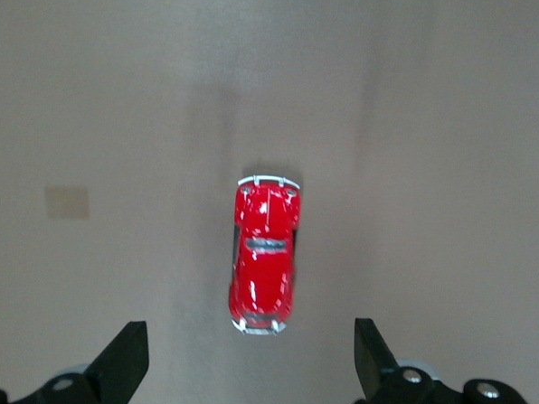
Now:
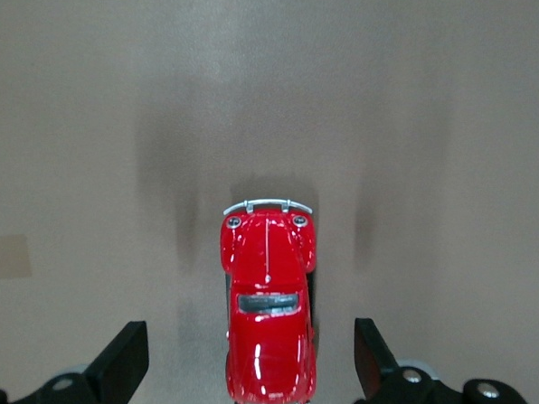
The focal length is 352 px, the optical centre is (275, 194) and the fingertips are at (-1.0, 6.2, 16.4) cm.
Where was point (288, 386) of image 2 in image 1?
[272, 305]
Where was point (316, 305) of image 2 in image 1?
[296, 255]
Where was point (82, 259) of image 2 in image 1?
[129, 209]
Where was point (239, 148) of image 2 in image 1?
[251, 140]
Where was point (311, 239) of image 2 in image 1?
[297, 207]
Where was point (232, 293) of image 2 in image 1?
[241, 237]
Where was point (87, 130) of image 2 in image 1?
[143, 116]
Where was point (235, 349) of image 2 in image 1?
[239, 276]
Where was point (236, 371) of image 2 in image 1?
[237, 292]
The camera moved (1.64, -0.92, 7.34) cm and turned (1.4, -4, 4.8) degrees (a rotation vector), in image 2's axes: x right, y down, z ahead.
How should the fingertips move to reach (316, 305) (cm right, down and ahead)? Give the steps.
Same point in image 1: (296, 255)
Lens distortion: small
With the camera's turn undone = (296, 255) rotated by (-1.4, 4, -4.8) degrees = (326, 261)
Shift in y = 261 − 305 = -44 px
Pixels from centre = 261 − 194 = 67 px
Depth = (focal length × move down − pixels from centre × move ahead) / shift = (352 × (-0.92) − 67 × 7.34) / (-44) = (-323.84 − 491.78) / (-44) = -815.62 / (-44) = 18.5 cm
Right of the camera = (x − centre x) × depth / focal length = (316 − 275) × 18.5 / 352 = 2.2 cm
Down from the camera = (y − centre y) × depth / focal length = (305 − 194) × 18.5 / 352 = 5.8 cm
From the fingertips = (right, down, depth) − fingertips = (2.2, 5.8, 18.5) − (-1.0, 6.2, 16.4) = (3.2, -0.4, 2.1) cm
Between the fingers? no
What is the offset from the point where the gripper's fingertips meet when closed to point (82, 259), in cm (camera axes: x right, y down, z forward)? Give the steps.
Same point in image 1: (129, 209)
Lens distortion: small
With the camera's turn undone = (129, 209) rotated by (-1.4, 4, -4.8) degrees = (159, 228)
Shift in x = 159 − 82 = 77 px
Pixels from centre = 159 − 275 = -116 px
Depth = (focal length × move right − pixels from centre × move ahead) / shift = (352 × 1.64 − (-116) × 7.34) / 77 = (577.28 − (-851.44)) / 77 = 1428.72 / 77 = 18.6 cm
Right of the camera = (x − centre x) × depth / focal length = (82 − 275) × 18.6 / 352 = -10.2 cm
Down from the camera = (y − centre y) × depth / focal length = (259 − 194) × 18.6 / 352 = 3.4 cm
From the fingertips = (right, down, depth) − fingertips = (-10.2, 3.4, 18.6) − (-1.0, 6.2, 16.4) = (-9.2, -2.8, 2.2) cm
Between the fingers? no
